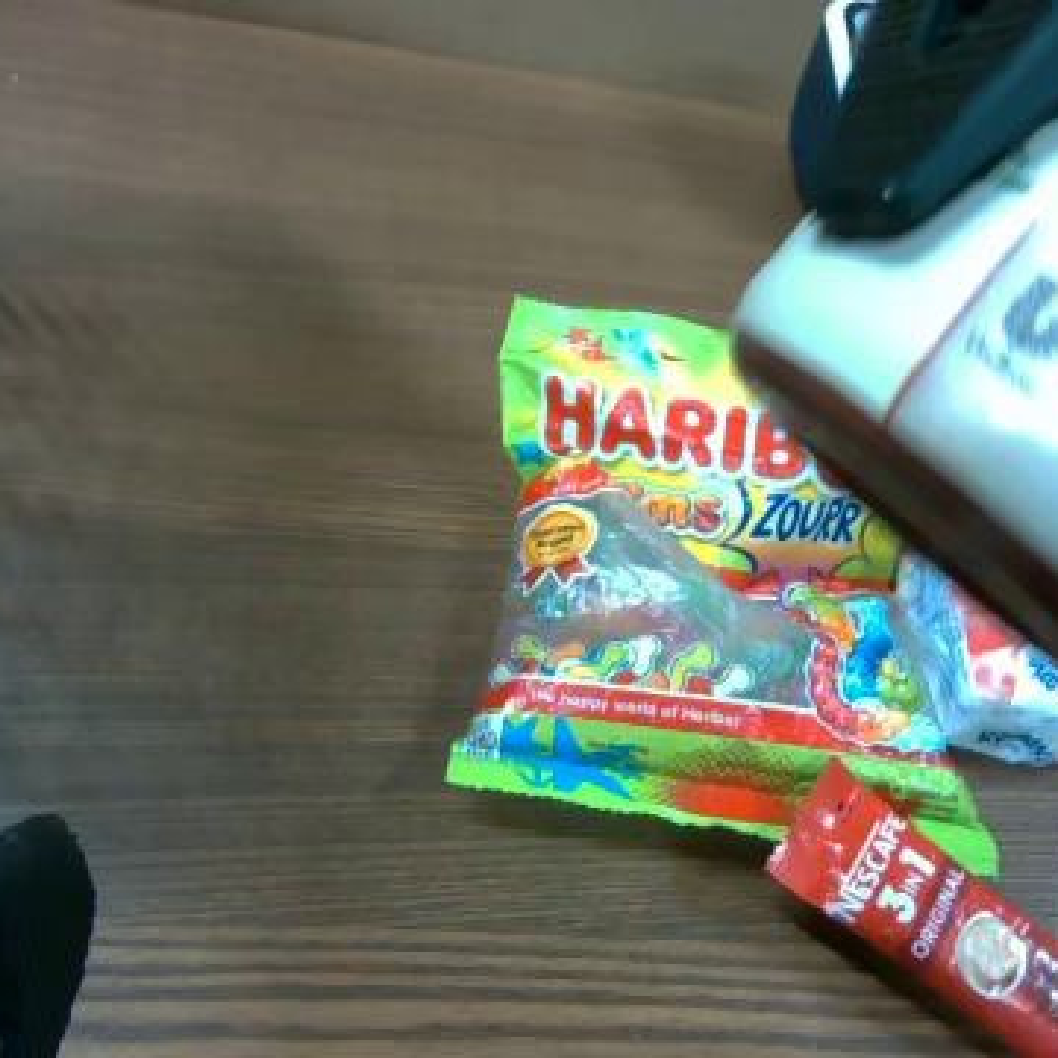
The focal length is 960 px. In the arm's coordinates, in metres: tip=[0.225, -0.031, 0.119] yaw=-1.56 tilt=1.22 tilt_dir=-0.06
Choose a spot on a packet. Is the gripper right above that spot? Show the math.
Packet: at (865, 868)
Spot straight below the gripper: below the image
Error right in the image ≈ 0.091 m
Error up in the image ≈ 0.056 m
Image right, in the arm's axes = (cos(yaw), sin(yaw)) = (cos(-1.56), sin(-1.56)) = (0.011, -1.000)
Image up, in the arm's axes = (-sin(yaw), cos(yaw)) = (1.000, 0.011)
Move = error right × image right + error up × image up = 0.091 × (0.011, -1.000) + 0.056 × (1.000, 0.011) = (0.057, -0.090) m
Target = tip + move = (0.225, -0.031) + (0.057, -0.090) = (0.282, -0.121) m
Distance to move = √(0.057² + (-0.090)²) = 0.107 m
Lined up (within 0.02 m)? 0.107 ≥ 0.02, so no
